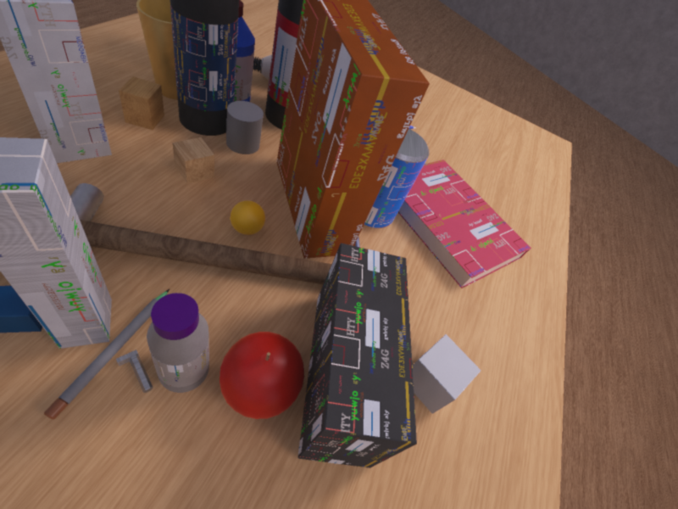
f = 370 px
is the box at 48,247 closer than 12 inches to the camera Yep
How far is the ball at 247,217 from me, looking through this camera? Report lengths in inches. Number only. 16.3
What's the range from the camera to the bottle at 179,343? Report lengths in inches. Number only. 10.2
the depth at pixel 169,298? Report lengths in inches. Number only. 10.2
Is it the case that the block at 442,374 is closer to the camera than pixel 636,215? Yep
What depth does the camera see pixel 101,245 at? Report lengths in inches. Number only. 14.6
Checking: how far is pixel 455,474 from my camera right now? Report lengths in inches. Number only. 13.4
